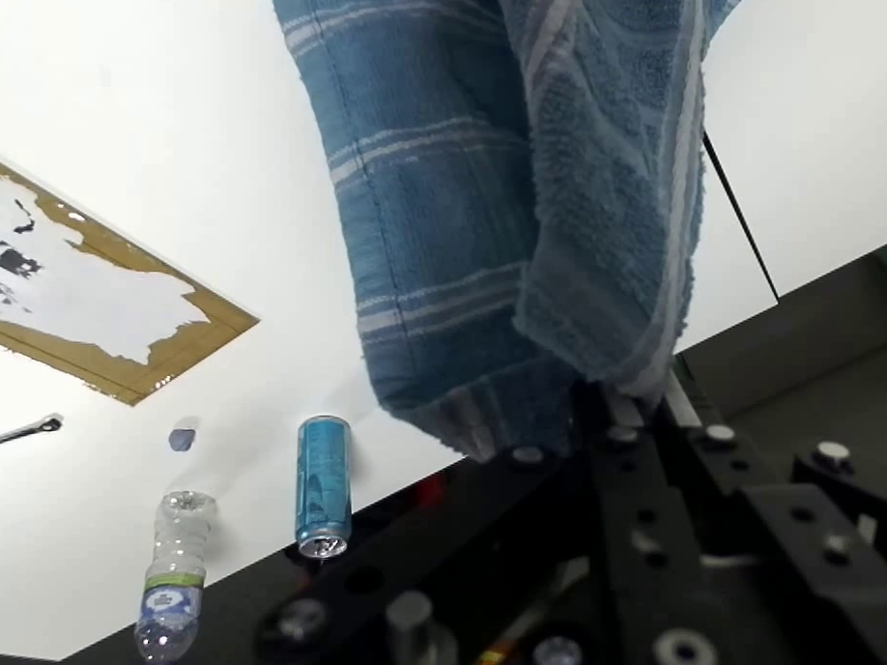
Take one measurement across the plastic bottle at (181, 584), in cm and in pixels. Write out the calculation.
Real span ≈ 7.1 cm
Edges: (145, 578), (202, 588)
Span in pixels = √((202 - 145)² + (588 - 578)²) = 58 px
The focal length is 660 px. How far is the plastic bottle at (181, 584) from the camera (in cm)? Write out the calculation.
Distance = focal length × real span / span in pixels = 660 × 7.1 / 58 = 80.8 cm
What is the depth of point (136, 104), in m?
0.513
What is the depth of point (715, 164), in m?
0.661
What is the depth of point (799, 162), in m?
0.679
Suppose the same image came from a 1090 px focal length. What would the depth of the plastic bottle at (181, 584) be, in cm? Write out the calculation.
Distance = focal length × real span / span in pixels = 1090 × 7.1 / 58 = 133.4 cm
